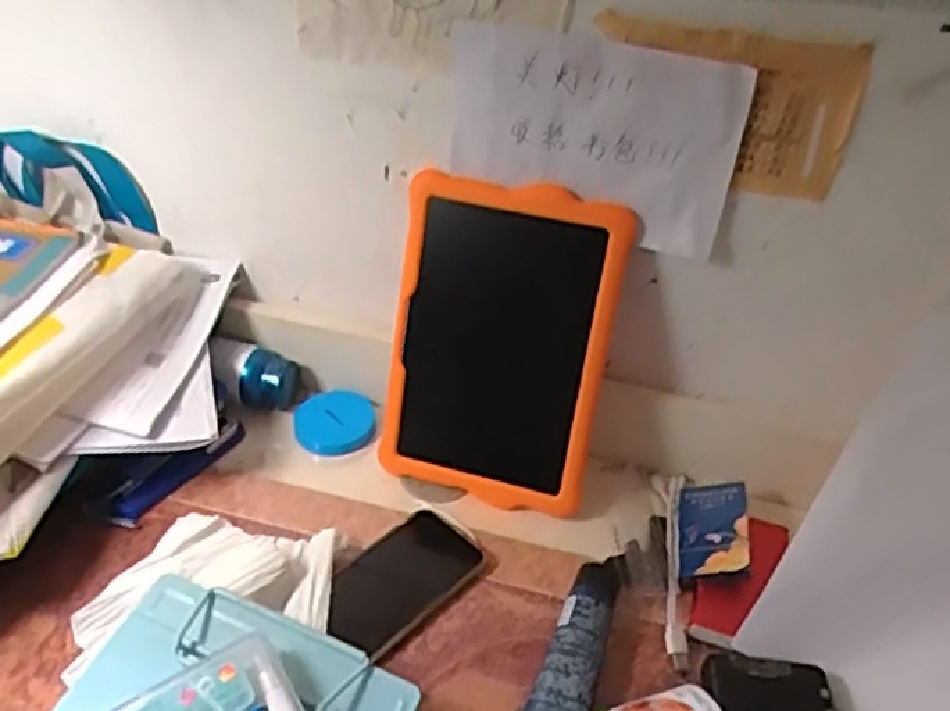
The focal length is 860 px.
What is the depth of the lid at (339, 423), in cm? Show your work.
Edges: (292, 423), (376, 423)
True span ≈ 7.7 cm
Span in pixels = 376 - 292 = 84 px
Depth = focal length * true span / span in pixels = 860 * 7.7 / 84 = 78.8 cm
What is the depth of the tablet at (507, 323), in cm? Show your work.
Edges: (555, 184), (485, 503)
True span ≈ 26.5 cm
Span in pixels = sqrt((555 - 485)^2 + (503 - 184)^2) = 327 px
Depth = focal length * true span / span in pixels = 860 * 26.5 / 327 = 69.7 cm
